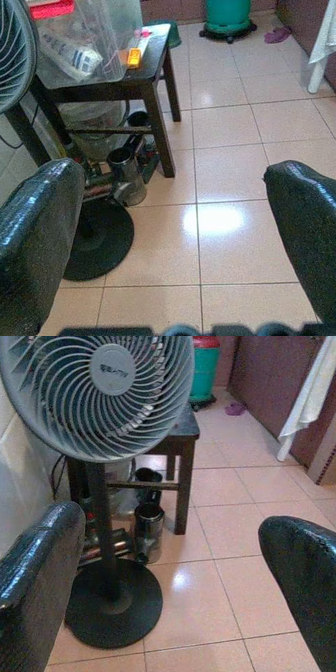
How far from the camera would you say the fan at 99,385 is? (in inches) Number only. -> 13.2
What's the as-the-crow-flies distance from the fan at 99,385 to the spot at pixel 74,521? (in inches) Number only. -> 11.5
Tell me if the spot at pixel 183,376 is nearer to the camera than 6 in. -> No.
